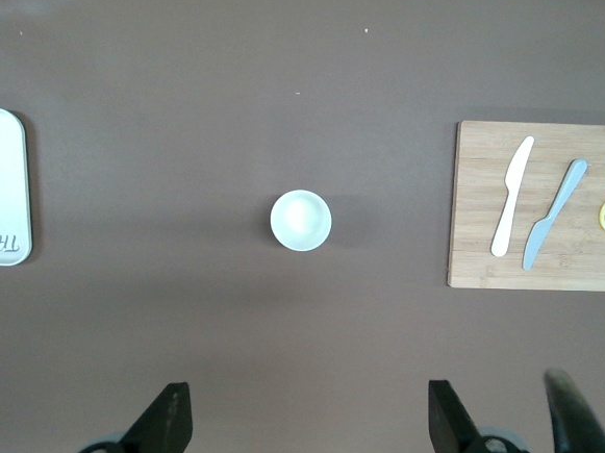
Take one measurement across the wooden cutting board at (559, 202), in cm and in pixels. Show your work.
Actual size ≈ 23.6 cm
Edges: (556, 288), (562, 124)
Apparent size = √((562 − 556)² + (288 − 124)²) = 164 px
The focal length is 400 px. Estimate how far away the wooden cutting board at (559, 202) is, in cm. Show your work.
Depth = focal length × actual size ÷ apparent size = 400 × 23.6 ÷ 164 = 57.6 cm
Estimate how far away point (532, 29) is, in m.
0.554
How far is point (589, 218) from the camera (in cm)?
57.7
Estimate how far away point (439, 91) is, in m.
0.563
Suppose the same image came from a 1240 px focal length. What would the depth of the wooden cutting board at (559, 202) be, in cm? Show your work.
Depth = focal length × actual size ÷ apparent size = 1240 × 23.6 ÷ 164 = 178.4 cm
